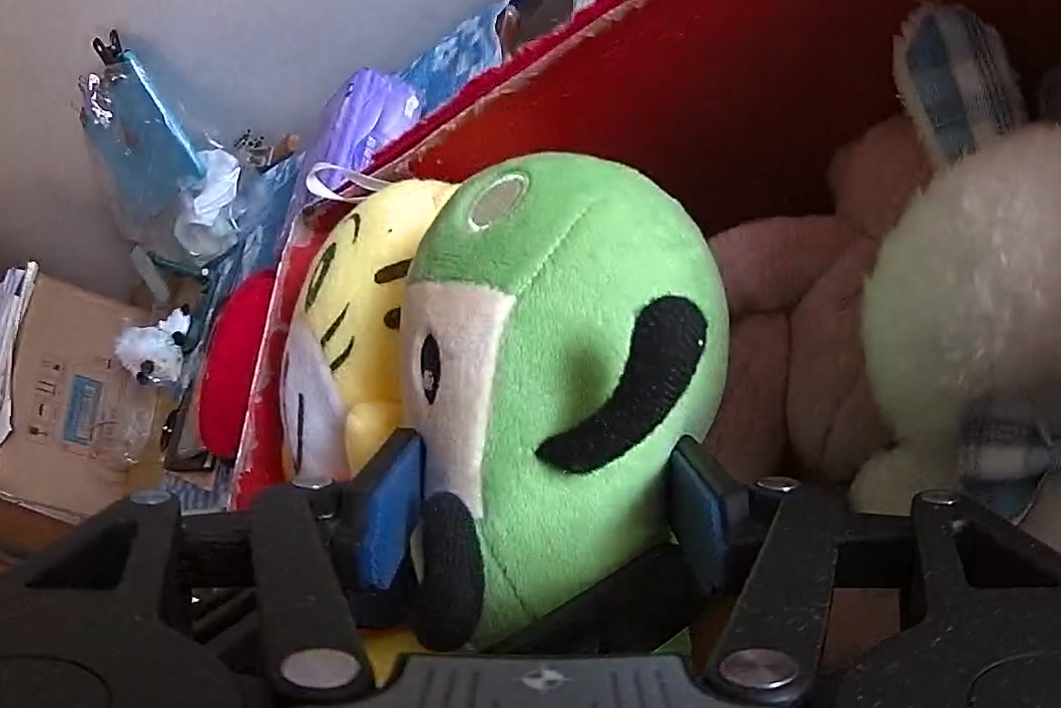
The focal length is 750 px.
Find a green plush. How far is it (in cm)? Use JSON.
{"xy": [576, 301], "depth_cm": 12.3}
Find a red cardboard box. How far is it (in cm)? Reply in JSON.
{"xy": [848, 18], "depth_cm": 17.0}
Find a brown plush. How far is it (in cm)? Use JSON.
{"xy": [777, 260], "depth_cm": 18.1}
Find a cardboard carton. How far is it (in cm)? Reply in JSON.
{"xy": [77, 390], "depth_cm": 99.6}
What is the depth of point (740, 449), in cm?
16.6
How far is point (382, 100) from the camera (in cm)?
56.7
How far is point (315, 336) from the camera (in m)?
0.203
